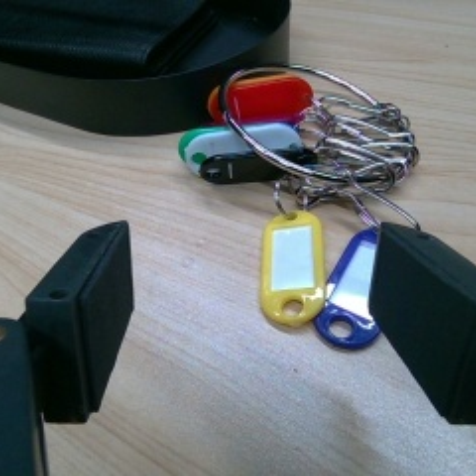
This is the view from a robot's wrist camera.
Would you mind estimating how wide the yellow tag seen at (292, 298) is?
0.8 in
